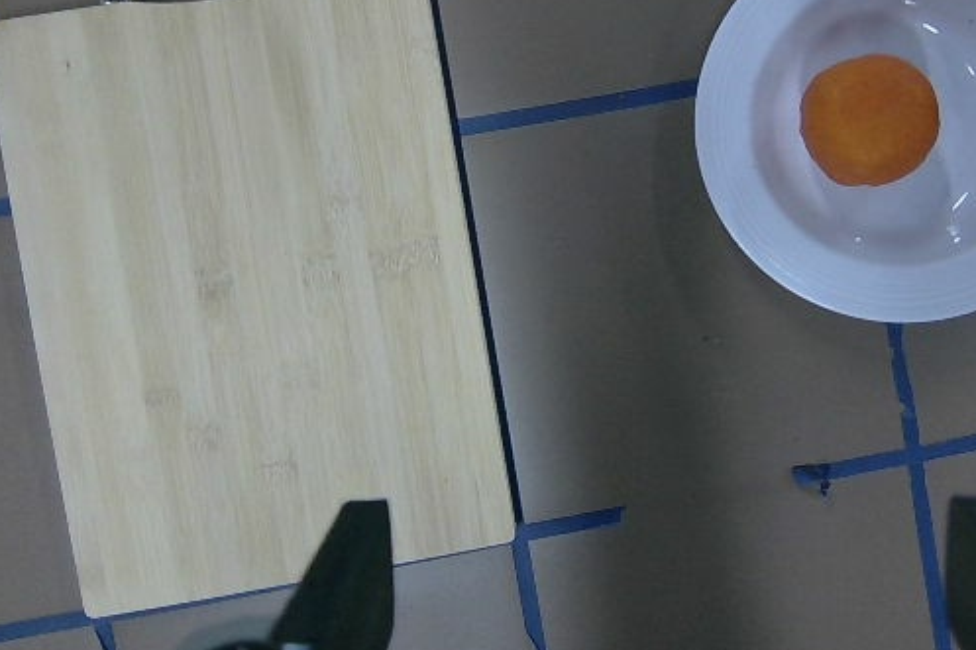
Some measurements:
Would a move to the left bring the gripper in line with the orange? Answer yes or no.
No.

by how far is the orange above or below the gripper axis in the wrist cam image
Up by 66 mm.

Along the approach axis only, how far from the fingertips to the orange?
341 mm.

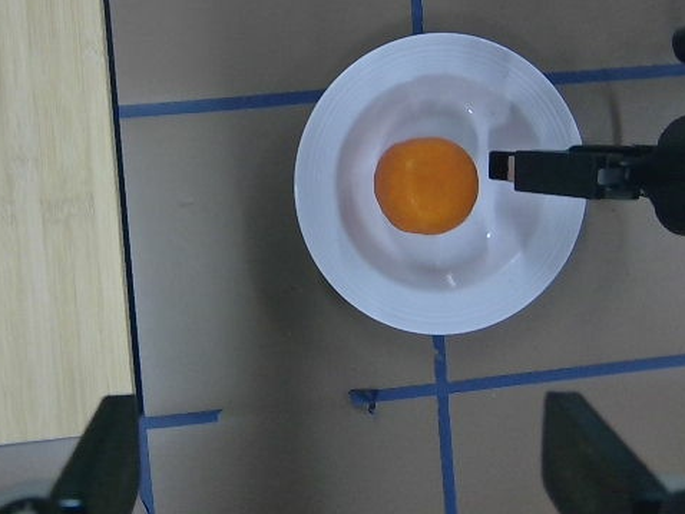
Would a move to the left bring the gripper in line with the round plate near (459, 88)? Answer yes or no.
No.

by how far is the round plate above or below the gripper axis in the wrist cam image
Up by 82 mm.

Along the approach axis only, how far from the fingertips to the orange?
300 mm.

